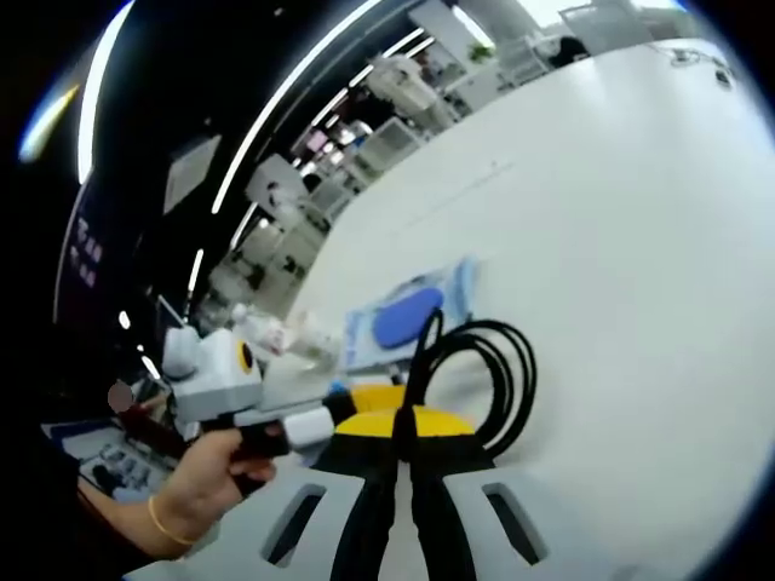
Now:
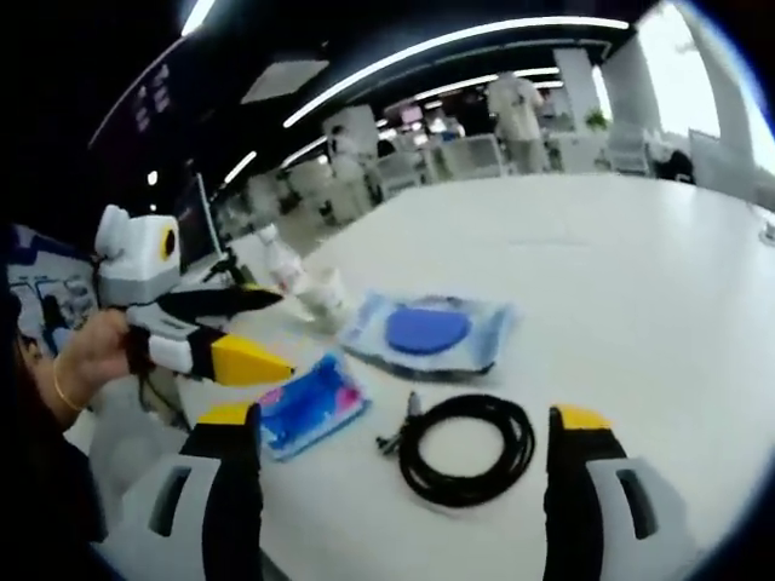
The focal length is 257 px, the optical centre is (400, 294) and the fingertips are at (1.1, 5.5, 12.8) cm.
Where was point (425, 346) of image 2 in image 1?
[412, 332]
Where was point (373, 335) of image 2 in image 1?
[366, 348]
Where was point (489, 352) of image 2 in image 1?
[464, 306]
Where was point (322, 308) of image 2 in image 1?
[315, 350]
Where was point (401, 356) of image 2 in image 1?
[396, 351]
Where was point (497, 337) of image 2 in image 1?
[464, 289]
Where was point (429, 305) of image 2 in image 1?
[400, 295]
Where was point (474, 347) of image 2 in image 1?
[450, 309]
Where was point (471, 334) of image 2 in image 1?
[444, 299]
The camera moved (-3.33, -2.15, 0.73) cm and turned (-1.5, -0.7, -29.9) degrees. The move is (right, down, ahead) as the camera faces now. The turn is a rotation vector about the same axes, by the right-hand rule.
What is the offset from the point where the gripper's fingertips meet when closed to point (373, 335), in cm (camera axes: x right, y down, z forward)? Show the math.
Match in image 1: (366, 348)
Lens distortion: small
Corrected for the turn = (366, 348) rotated by (1.5, 0.7, 29.9) degrees = (349, 318)
Disparity in x = 349 − 373 = -24 px
Pixels from centre = 349 − 400 = -51 px
Depth = (focal length × move right − pixels from centre × move ahead) / disparity = (257 × (-3.33) − (-51) × 0.73) / (-24) = (-855.81 − (-37.23)) / (-24) = -818.58 / (-24) = 34.1 cm
Right of the camera = (x − centre x) × depth / focal length = (373 − 400) × 34.1 / 257 = -3.6 cm
Down from the camera = (y − centre y) × depth / focal length = (335 − 294) × 34.1 / 257 = 5.4 cm
Offset = (right, down, depth) − fingertips = (-3.6, 5.4, 34.1) − (1.1, 5.5, 12.8) = (-4.7, -0.1, 21.3) cm
Between the fingers? no
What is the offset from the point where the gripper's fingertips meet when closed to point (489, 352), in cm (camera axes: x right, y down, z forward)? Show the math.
Match in image 1: (464, 306)
Lens distortion: too large to triangulate
Depth ≈ 23.0 cm
Right of the camera ≈ 8.5 cm
Down from the camera ≈ 5.5 cm
Offset = (right, down, depth) − fingertips = (8.5, 5.5, 23.0) − (1.1, 5.5, 12.8) = (7.4, 0.0, 10.2) cm
Between the fingers? no
